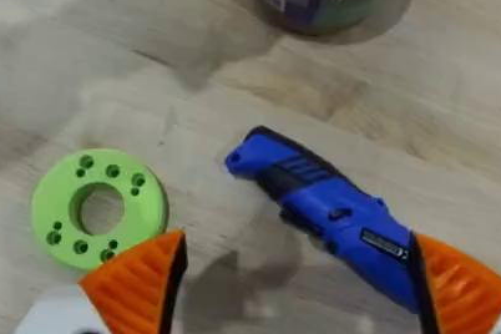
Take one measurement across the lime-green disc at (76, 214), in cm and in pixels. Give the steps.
Physical size ≈ 9.1 cm
Endpoints: (35, 237), (152, 173)
Apparent size = √((152 - 35)² + (237 - 173)²) = 133 px
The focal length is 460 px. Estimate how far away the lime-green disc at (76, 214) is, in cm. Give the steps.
Distance = focal length · physical size / apparent size = 460 · 9.1 / 133 = 31.5 cm
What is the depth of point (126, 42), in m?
0.356
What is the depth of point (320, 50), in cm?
37.2
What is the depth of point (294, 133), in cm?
36.1
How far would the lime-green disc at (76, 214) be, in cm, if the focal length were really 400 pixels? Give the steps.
Distance = focal length · physical size / apparent size = 400 · 9.1 / 133 = 27.4 cm
